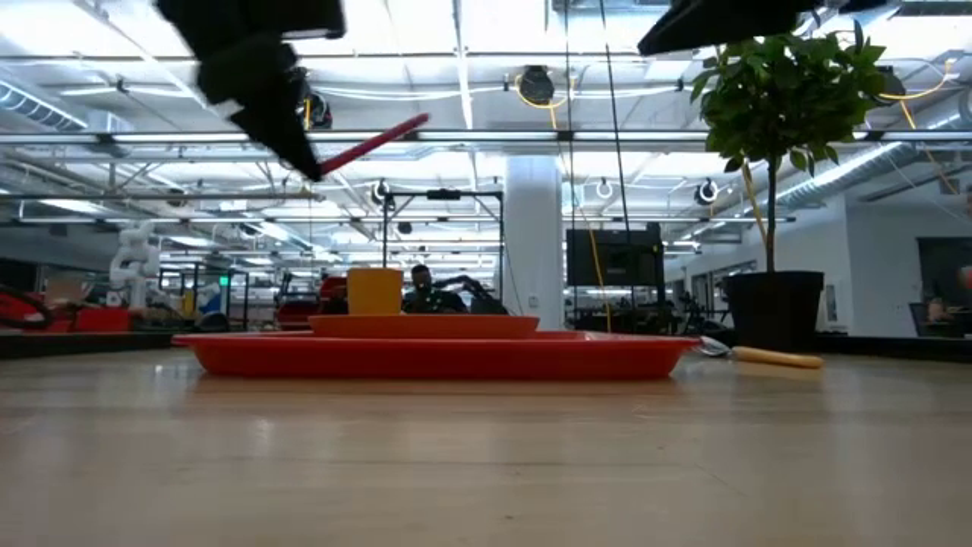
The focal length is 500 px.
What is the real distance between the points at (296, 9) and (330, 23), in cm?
2.3
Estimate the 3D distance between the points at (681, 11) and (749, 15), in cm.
4.2
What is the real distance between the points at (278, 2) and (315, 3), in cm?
2.3
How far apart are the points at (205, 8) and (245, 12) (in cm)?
2.3
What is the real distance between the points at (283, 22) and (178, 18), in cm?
6.5
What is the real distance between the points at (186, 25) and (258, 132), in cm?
7.7
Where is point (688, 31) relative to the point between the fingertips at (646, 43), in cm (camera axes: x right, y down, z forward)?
2.2, -0.1, -1.4
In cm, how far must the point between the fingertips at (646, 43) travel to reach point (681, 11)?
2.7
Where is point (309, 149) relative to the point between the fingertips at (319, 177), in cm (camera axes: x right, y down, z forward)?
-0.1, -1.6, -2.2
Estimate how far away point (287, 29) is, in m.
0.343
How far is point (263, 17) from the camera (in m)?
0.331
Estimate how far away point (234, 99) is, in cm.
41.1
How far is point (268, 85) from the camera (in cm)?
33.4
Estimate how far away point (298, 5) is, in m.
0.339
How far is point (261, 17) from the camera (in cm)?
33.1
